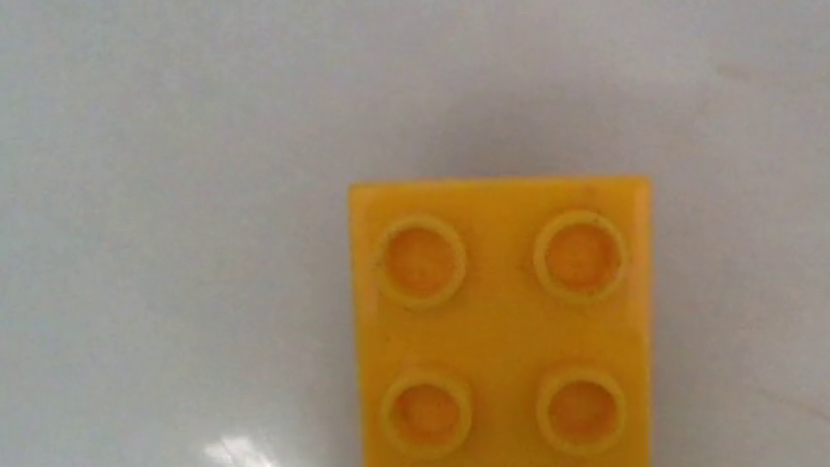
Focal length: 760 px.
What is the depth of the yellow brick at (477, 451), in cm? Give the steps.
Real span ≈ 3.1 cm
Edges: (364, 453), (647, 449)
Apparent span = sqrt((647 - 364)^2 + (453 - 449)^2) = 283 px
Distance = focal length * real span / apparent span = 760 * 3.1 / 283 = 8.3 cm
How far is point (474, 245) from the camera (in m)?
0.080
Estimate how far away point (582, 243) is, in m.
0.080
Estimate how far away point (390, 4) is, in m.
0.103
